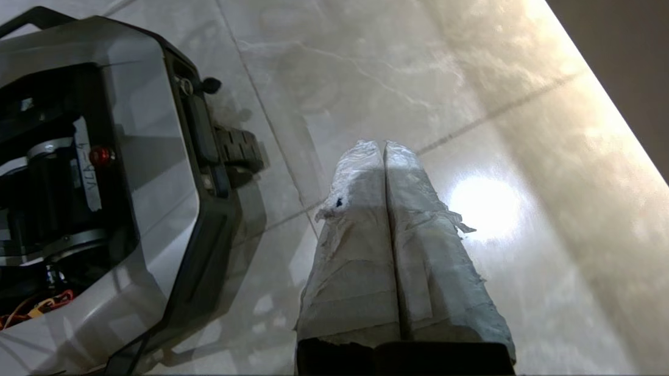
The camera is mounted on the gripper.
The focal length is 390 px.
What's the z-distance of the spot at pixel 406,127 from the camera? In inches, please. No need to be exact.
Around 25 in.
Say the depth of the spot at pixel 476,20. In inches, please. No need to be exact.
25 in from the camera.
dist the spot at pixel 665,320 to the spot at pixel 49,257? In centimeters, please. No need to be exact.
approx 85 cm
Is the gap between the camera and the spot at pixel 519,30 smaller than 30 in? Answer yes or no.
Yes.
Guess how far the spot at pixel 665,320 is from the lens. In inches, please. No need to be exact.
Estimated at 20 in.
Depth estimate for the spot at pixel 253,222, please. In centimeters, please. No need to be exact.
70 cm, roughly.
